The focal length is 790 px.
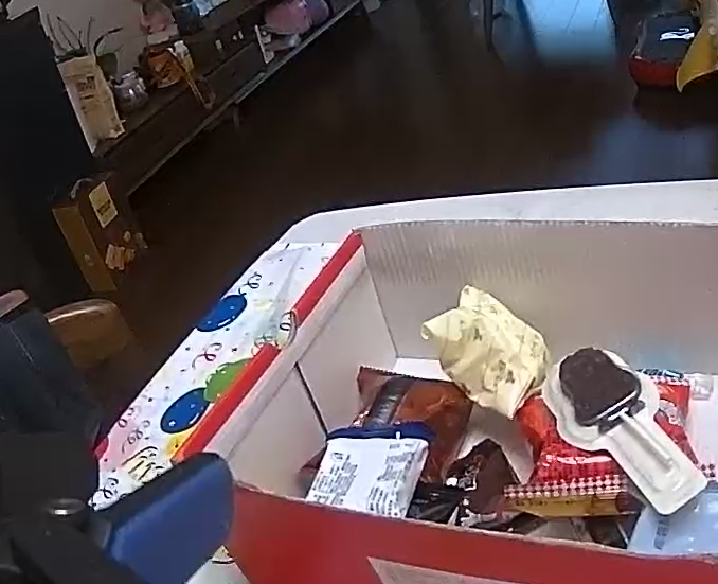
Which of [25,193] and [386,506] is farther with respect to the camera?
[25,193]

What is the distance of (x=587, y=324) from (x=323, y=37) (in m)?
4.063

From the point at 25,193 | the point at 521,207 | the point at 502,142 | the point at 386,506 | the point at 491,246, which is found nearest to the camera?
the point at 386,506

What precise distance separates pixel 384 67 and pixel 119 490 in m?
3.266

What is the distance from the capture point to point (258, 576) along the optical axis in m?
0.404

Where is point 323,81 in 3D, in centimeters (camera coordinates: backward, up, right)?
(-364.1, 98.7, -18.4)

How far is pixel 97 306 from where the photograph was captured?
75.4 cm

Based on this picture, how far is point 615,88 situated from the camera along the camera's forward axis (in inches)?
104.39

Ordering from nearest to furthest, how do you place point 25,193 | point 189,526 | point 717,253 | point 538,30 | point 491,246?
point 189,526
point 717,253
point 491,246
point 25,193
point 538,30

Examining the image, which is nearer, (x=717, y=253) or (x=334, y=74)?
(x=717, y=253)

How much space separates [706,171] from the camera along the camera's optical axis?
2.018 metres

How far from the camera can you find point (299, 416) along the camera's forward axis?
45.1 centimetres

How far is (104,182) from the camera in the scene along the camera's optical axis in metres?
2.456

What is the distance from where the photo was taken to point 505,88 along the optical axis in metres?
2.941

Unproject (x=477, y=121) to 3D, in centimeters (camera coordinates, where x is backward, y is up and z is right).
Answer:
(-275.2, 60.9, 41.3)

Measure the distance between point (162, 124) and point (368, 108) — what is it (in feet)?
2.753

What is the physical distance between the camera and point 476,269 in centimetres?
48.6

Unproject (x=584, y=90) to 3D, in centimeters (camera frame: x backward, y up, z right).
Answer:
(-270.7, 73.1, 79.9)

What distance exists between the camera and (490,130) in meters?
2.651

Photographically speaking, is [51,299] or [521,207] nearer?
[521,207]

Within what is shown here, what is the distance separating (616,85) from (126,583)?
9.424ft

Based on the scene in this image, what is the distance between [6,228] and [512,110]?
176.8 cm

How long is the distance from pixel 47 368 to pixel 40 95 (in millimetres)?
1899
